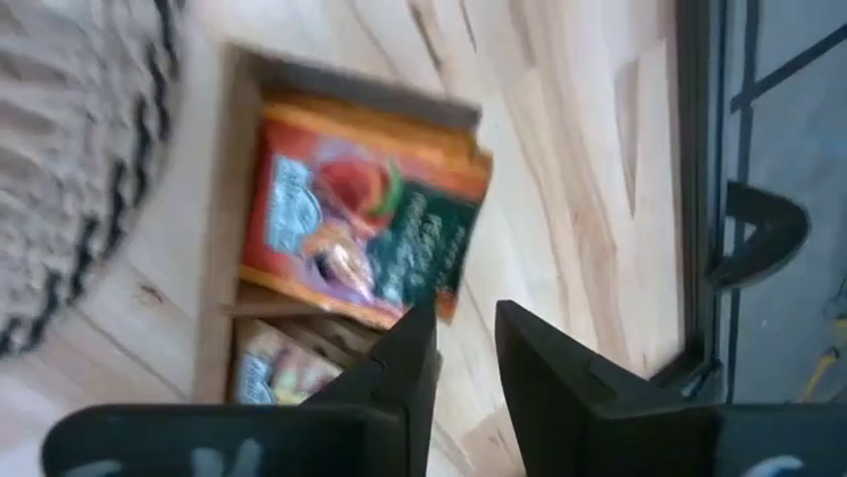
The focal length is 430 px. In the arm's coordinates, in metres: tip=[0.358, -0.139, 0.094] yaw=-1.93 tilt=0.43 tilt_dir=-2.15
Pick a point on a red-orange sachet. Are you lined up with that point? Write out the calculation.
Red-orange sachet: at (354, 221)
Going straight down, the gripper lands at: (413, 254)
Offset right in the image ~ -0.016 m
Offset up in the image ~ 0.010 m
Image right, in the arm's axes = (cos(yaw), sin(yaw)) = (cos(-1.93), sin(-1.93)) = (-0.352, -0.936)
Image up, in the arm's axes = (-sin(yaw), cos(yaw)) = (0.936, -0.352)
Move = offset right * image right + offset up * image up = -0.016 * (-0.352, -0.936) + 0.010 * (0.936, -0.352) = (0.015, 0.011) m
New position = tip + move = (0.358, -0.139) + (0.015, 0.011) = (0.373, -0.128) m
Distance to move = sqrt(0.015**2 + 0.011**2) = 0.019 m
Lined up (within 0.02 m)? 0.019 < 0.02, so yes
